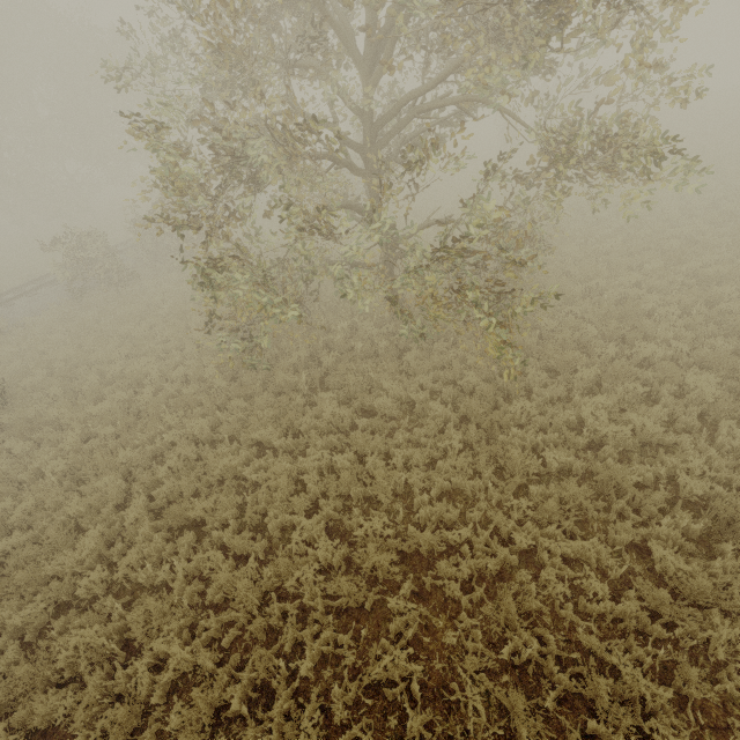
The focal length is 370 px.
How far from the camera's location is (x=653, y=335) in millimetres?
9438

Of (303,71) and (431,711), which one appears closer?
(431,711)

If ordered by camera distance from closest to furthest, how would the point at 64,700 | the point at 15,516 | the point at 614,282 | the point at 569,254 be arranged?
1. the point at 64,700
2. the point at 15,516
3. the point at 614,282
4. the point at 569,254

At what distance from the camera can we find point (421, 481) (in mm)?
7406

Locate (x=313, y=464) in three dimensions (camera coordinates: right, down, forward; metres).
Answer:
(-1.21, 2.03, 7.95)

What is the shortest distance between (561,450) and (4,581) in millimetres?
10490

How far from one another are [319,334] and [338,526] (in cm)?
643

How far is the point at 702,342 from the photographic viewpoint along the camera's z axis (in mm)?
8984

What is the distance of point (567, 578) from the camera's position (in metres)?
5.78

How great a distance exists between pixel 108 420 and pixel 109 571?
177 inches

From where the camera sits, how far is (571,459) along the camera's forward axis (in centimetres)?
702

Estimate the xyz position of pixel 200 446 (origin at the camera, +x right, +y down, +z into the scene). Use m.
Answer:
(-4.09, 1.86, 8.94)

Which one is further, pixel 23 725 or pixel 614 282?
pixel 614 282

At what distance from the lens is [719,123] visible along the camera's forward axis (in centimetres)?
2448

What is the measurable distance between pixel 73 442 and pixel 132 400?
181 centimetres

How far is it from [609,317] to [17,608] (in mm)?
14690

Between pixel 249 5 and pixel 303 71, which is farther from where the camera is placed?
pixel 303 71

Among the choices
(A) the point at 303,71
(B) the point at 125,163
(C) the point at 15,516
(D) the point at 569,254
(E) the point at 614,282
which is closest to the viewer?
(C) the point at 15,516

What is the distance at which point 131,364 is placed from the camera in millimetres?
11680

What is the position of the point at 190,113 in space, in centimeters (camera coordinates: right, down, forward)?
(-473, -674, 974)

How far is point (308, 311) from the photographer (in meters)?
8.62

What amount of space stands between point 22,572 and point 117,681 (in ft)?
9.39

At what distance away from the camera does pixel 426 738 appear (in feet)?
15.3
